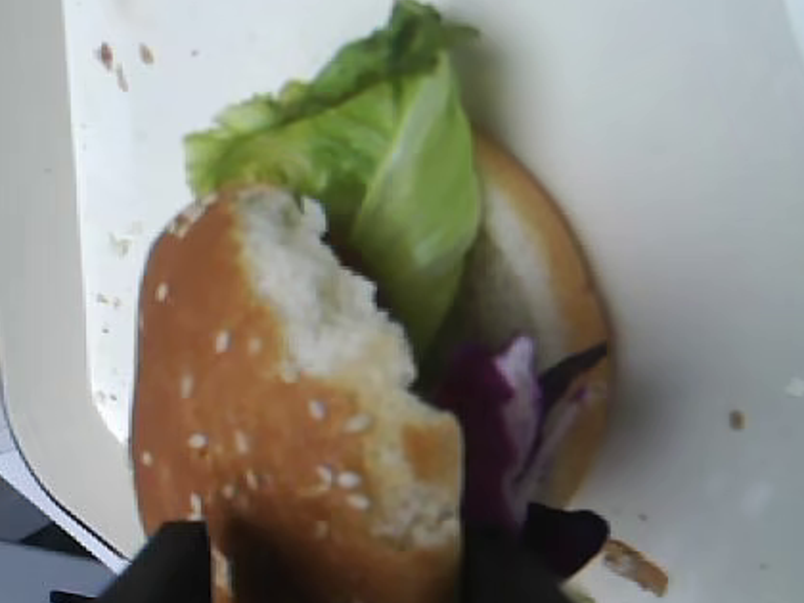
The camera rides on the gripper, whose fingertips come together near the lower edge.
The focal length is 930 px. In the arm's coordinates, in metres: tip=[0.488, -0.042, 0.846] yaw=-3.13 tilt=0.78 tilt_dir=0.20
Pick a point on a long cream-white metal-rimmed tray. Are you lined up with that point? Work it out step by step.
Long cream-white metal-rimmed tray: pixel (720, 89)
Going straight down, the gripper lands at: (335, 597)
Error right in the picture ≈ 0.008 m
Error up in the picture ≈ 0.054 m
Picture right, in the arm's axes = (cos(yaw), sin(yaw)) = (cos(-3.13), sin(-3.13)) = (-1.000, -0.012)
Picture up, in the arm's axes = (-sin(yaw), cos(yaw)) = (0.012, -1.000)
Move = error right × picture right + error up × picture up = 0.008 × (-1.000, -0.012) + 0.054 × (0.012, -1.000) = (-0.007, -0.054) m
New position = tip + move = (0.488, -0.042) + (-0.007, -0.054) = (0.481, -0.096) m
Length of the move = √((-0.007)² + (-0.054)²) = 0.054 m
Lined up (within 0.02 m)? 0.054 ≥ 0.02, so no
